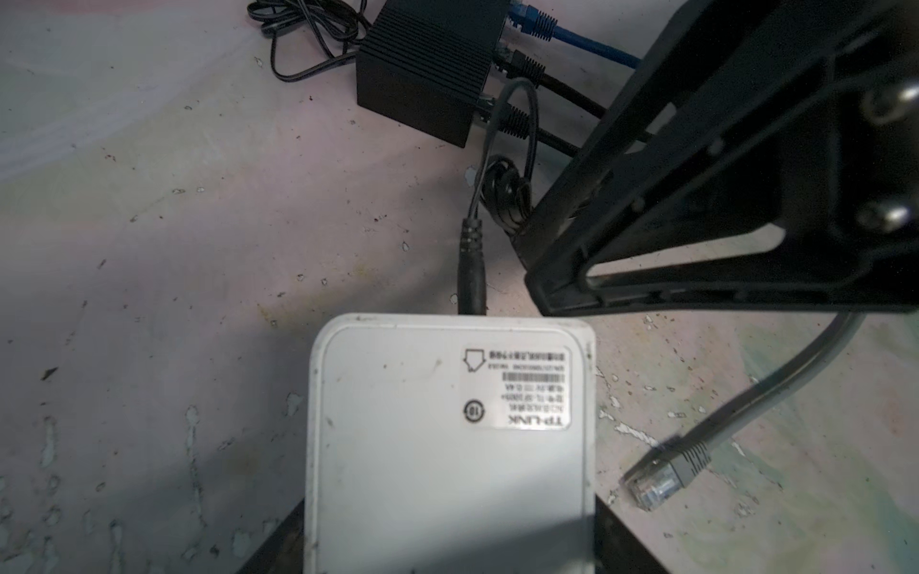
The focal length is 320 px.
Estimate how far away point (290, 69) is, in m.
0.19
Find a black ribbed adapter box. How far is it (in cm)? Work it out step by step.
Location: (429, 44)
Endpoints: (367, 34), (487, 74)
Size in the image = sqrt((487 - 367)**2 + (74 - 34)**2) = 126 px
Actual size ~ 6.6 cm
Depth = focal length * actual size / size in the image = 320 * 6.6 / 126 = 16.8 cm
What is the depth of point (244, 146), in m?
0.17
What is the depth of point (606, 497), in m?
0.15
